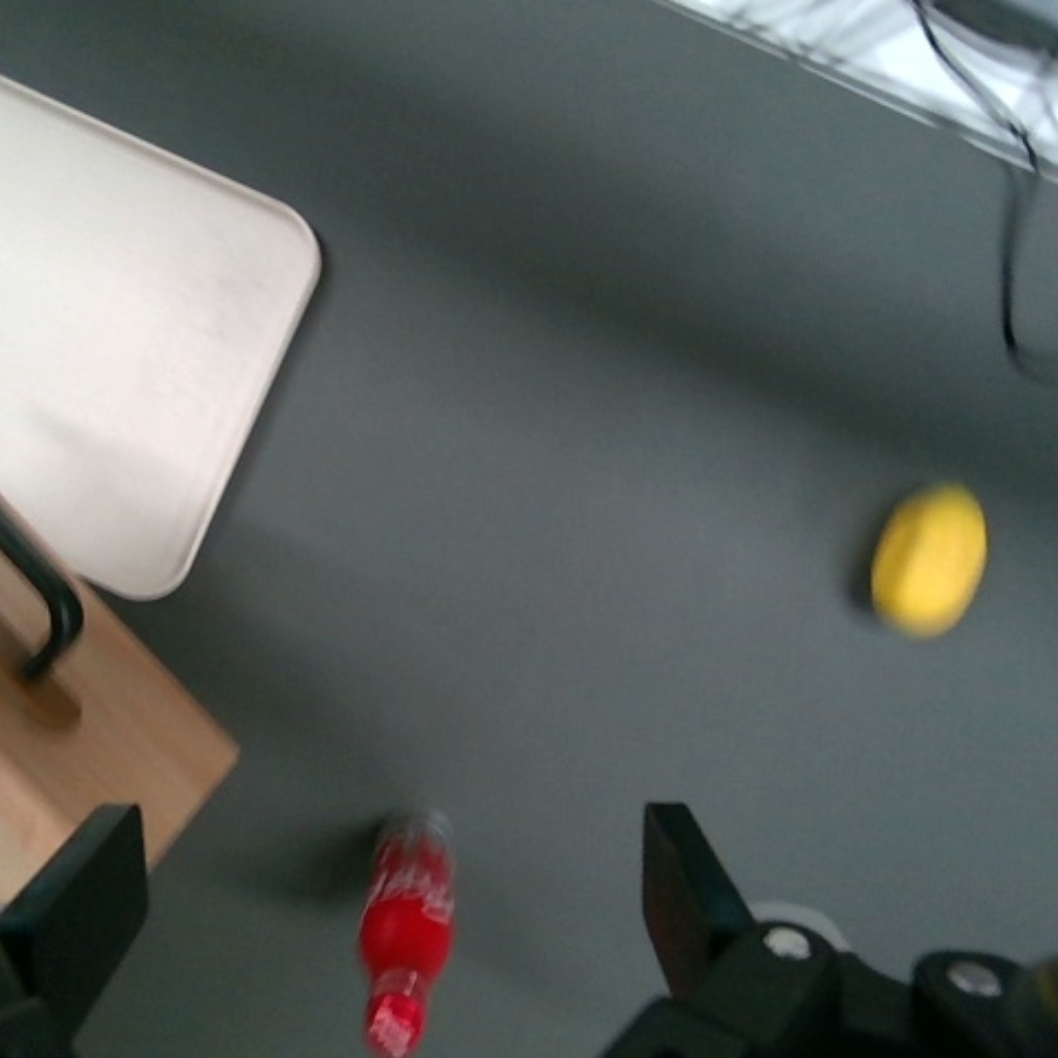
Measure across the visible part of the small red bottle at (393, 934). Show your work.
Actual size ≈ 5.1 cm
Edges: (360, 932), (453, 938)
Apparent size = √((453 − 360)² + (938 − 932)²) = 93 px
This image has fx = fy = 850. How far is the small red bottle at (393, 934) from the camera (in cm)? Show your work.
Distance = focal length × actual size / apparent size = 850 × 5.1 / 93 = 46.6 cm
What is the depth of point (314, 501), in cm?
56.1
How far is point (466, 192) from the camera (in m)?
0.541
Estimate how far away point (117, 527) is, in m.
0.563
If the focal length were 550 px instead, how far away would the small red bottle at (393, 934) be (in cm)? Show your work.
Distance = focal length × actual size / apparent size = 550 × 5.1 / 93 = 30.2 cm
